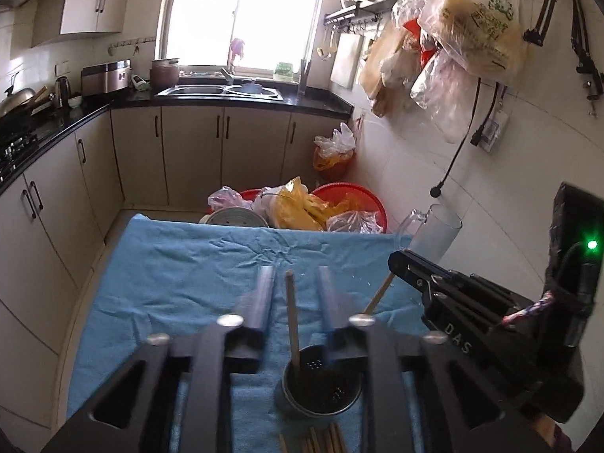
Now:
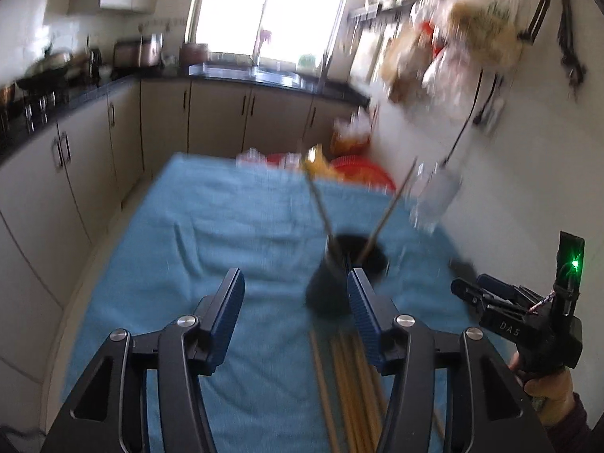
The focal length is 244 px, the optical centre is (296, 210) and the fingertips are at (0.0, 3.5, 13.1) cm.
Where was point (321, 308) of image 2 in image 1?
[290, 415]
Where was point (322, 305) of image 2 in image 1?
[290, 414]
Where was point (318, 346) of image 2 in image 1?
[288, 451]
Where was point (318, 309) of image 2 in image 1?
[287, 414]
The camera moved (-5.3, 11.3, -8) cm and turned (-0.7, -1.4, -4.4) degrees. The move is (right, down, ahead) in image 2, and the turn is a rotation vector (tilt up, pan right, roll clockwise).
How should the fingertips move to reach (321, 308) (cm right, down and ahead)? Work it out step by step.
Same point in image 1: (290, 415)
Lens distortion: too large to triangulate
Estimated depth ≈ 30.0 cm
Right of the camera ≈ 3.3 cm
Down from the camera ≈ 12.8 cm
Offset = (right, down, depth) - fingertips = (3.3, 12.8, 30.0) - (0.0, 3.5, 13.1) = (3.3, 9.3, 16.9) cm
Would closing now pinch that exact spot? no
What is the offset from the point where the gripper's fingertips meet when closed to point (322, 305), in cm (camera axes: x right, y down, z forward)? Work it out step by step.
Same point in image 1: (290, 414)
Lens distortion: too large to triangulate
Estimated depth ≈ 29.6 cm
Right of the camera ≈ 3.3 cm
Down from the camera ≈ 12.1 cm
Offset = (right, down, depth) - fingertips = (3.3, 12.1, 29.6) - (0.0, 3.5, 13.1) = (3.3, 8.6, 16.5) cm
Would closing now pinch that exact spot? no
